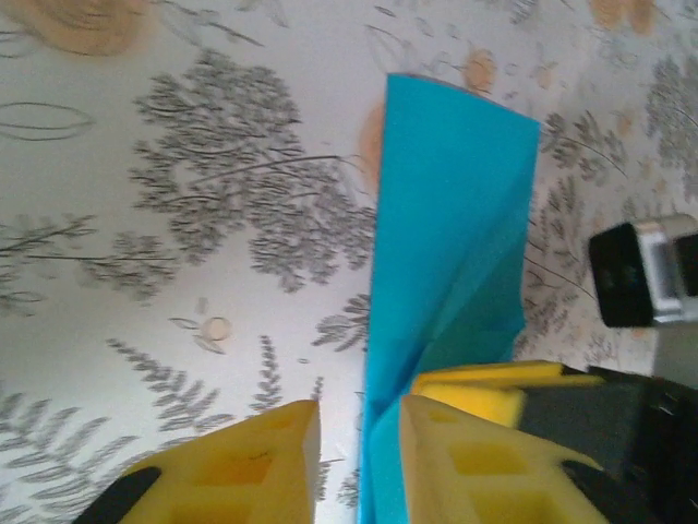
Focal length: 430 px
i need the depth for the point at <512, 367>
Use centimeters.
~18.0 centimetres
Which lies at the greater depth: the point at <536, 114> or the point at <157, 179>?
the point at <536, 114>
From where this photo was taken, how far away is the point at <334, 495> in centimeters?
~16.3 centimetres
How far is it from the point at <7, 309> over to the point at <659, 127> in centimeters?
~36.0 centimetres
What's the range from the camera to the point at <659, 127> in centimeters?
~28.6 centimetres
